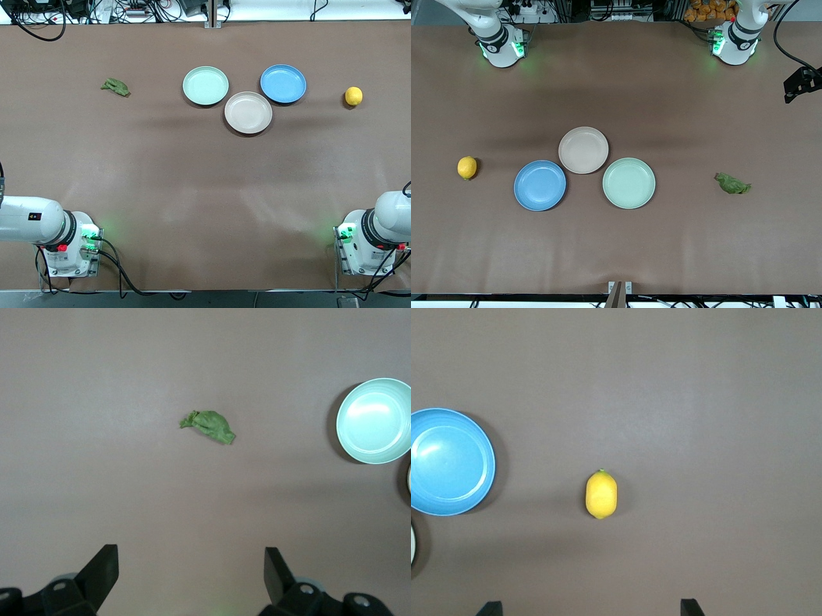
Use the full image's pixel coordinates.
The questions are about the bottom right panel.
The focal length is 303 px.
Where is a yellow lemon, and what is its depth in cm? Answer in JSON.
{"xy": [600, 495], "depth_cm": 54.0}
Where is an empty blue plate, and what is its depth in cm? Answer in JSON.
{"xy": [440, 462], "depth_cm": 56.7}
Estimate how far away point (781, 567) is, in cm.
64.2
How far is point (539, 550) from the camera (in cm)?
60.5
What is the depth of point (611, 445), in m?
0.589
